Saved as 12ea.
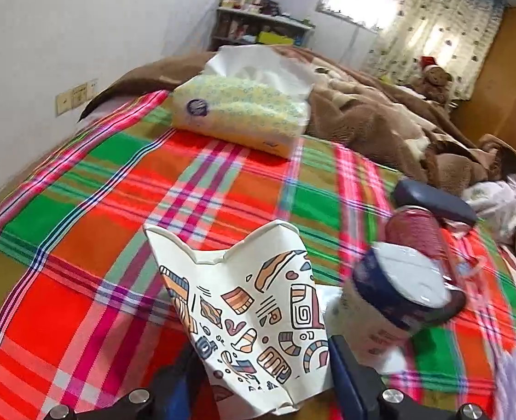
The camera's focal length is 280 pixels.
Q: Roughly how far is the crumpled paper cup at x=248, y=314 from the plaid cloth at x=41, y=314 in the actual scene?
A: 11.2cm
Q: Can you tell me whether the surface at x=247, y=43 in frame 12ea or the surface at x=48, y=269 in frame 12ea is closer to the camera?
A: the surface at x=48, y=269 in frame 12ea
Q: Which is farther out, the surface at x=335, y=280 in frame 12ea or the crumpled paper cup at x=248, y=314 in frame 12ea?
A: the surface at x=335, y=280 in frame 12ea
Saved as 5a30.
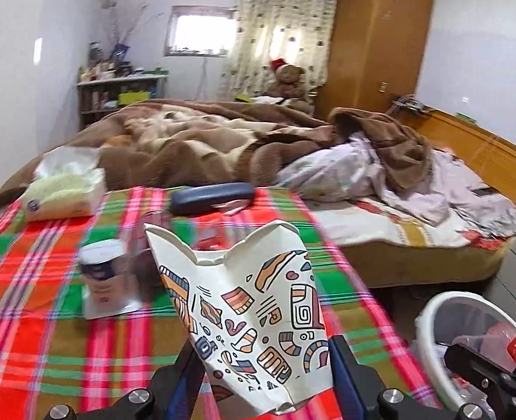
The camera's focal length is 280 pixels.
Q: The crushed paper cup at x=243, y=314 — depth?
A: 10.9cm
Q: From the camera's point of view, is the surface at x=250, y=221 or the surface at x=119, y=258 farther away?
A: the surface at x=250, y=221
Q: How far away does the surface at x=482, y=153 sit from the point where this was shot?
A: 127.1cm
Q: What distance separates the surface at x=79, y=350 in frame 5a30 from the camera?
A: 19.5cm
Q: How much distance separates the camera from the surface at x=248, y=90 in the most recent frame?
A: 254.3cm
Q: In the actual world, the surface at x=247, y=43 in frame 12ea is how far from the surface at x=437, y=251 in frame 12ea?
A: 226.0cm
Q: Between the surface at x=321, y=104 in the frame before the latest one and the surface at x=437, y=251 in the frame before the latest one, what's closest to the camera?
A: the surface at x=437, y=251 in the frame before the latest one
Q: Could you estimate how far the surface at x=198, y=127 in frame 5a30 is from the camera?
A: 93.4cm
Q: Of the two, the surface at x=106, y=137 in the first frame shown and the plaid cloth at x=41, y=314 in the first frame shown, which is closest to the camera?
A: the plaid cloth at x=41, y=314 in the first frame shown
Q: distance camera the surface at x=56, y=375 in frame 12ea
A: 9.1cm
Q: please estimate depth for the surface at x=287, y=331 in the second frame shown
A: 10.3cm
